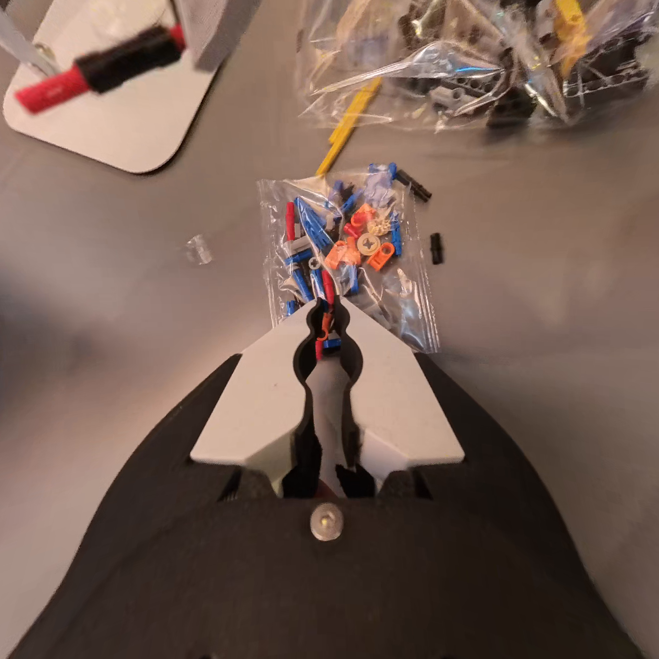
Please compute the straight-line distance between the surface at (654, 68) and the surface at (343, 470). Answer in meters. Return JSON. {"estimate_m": 0.264}
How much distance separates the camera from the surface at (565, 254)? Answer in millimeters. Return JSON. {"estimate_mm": 140}
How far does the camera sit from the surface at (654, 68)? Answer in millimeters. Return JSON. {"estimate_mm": 143}
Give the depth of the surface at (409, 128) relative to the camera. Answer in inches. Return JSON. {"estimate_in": 6.4}
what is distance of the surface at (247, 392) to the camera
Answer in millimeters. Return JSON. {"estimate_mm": 80}
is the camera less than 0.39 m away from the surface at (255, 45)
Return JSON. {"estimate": true}
